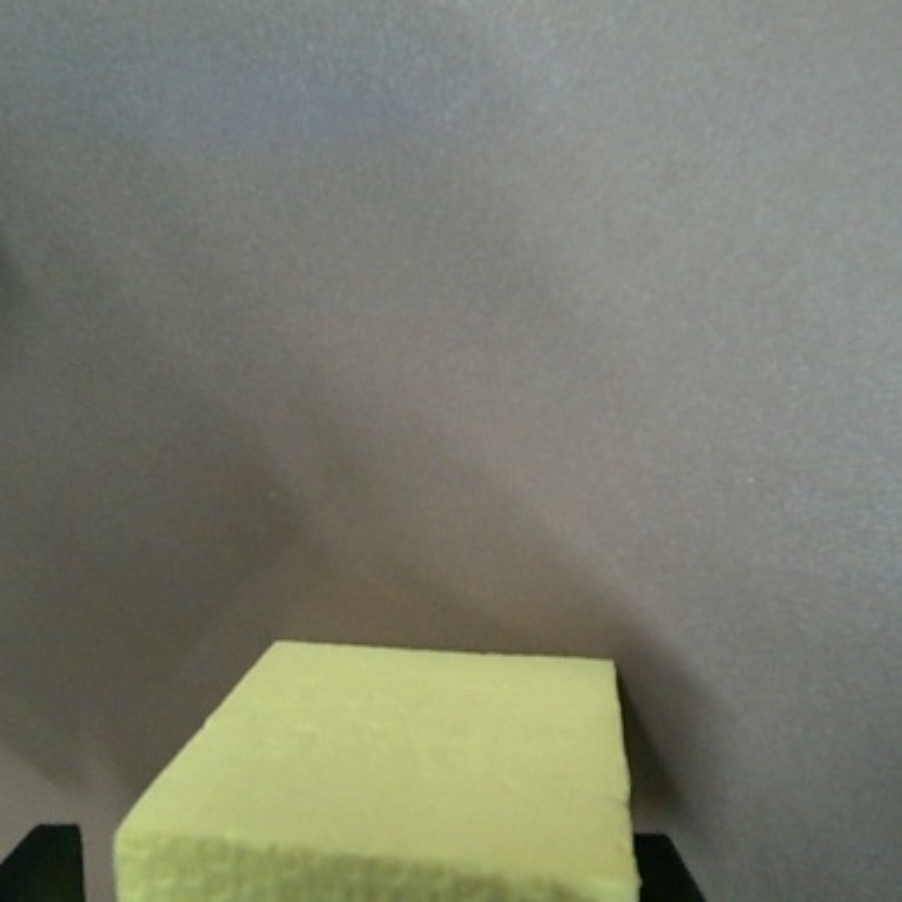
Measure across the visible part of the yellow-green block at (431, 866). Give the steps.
Physical size ≈ 5.6 cm
Endpoints: (116, 866), (633, 866)
Size in pixels = 633 − 116 = 517 px
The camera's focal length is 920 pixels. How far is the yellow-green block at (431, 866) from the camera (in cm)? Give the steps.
Distance = focal length × physical size / size in pixels = 920 × 5.6 / 517 = 10.0 cm
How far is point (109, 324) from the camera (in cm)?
15.5
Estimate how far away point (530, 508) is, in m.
0.15
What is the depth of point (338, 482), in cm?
15.5
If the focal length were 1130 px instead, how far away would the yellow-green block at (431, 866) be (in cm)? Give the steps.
Distance = focal length × physical size / size in pixels = 1130 × 5.6 / 517 = 12.2 cm
